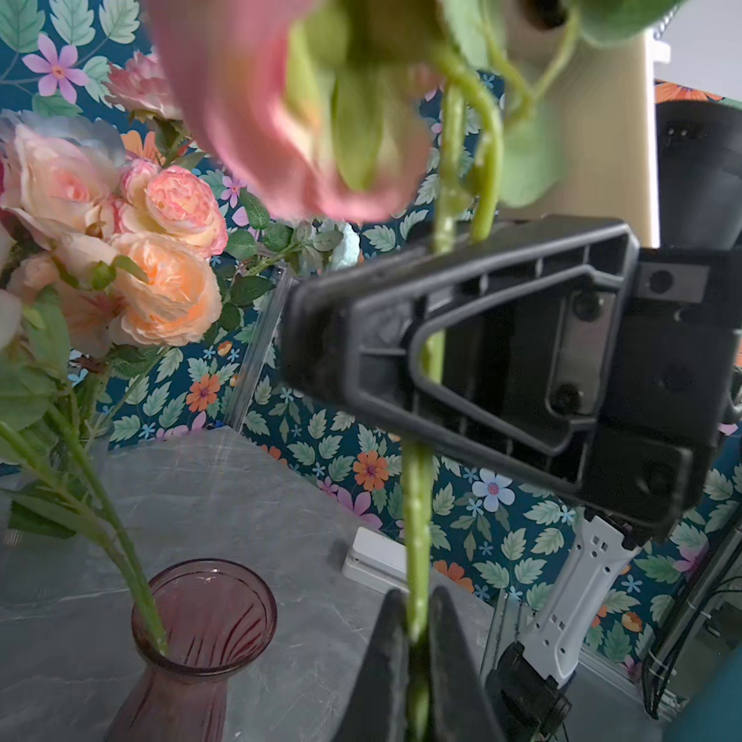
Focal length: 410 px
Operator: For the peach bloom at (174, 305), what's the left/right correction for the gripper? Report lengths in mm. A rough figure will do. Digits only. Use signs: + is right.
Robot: -161
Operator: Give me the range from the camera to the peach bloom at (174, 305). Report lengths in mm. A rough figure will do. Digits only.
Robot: 267
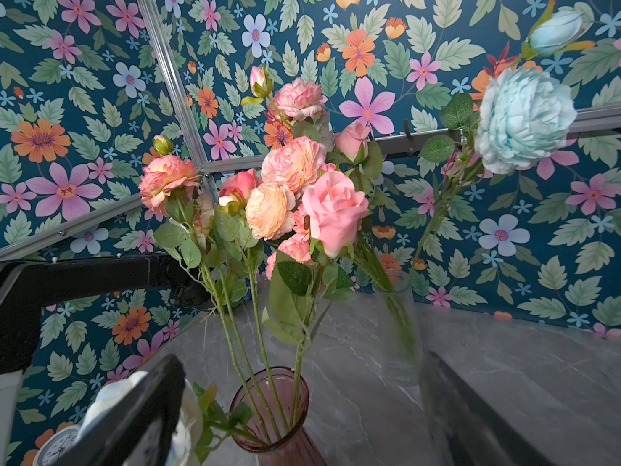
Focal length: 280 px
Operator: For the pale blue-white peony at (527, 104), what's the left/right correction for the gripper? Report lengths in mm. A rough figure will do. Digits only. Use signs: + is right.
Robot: 175
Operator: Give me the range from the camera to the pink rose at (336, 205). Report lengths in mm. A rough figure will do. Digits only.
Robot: 219
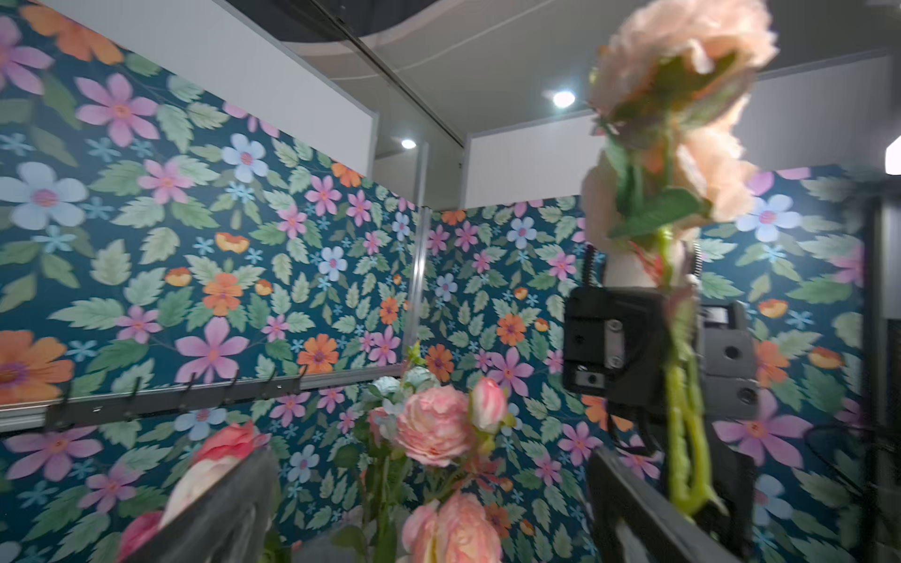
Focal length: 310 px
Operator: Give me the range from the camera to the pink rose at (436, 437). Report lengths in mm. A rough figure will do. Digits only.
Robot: 218
